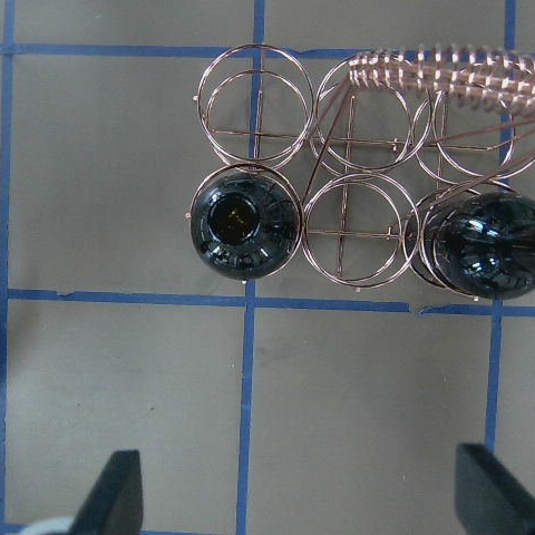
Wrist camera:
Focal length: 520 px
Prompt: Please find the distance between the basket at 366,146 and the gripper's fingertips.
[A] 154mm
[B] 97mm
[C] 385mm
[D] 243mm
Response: C

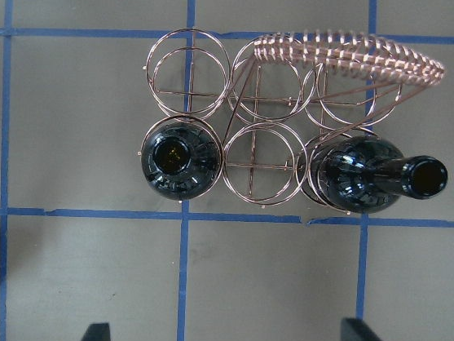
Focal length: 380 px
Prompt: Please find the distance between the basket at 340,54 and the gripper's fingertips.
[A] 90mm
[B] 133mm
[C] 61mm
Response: B

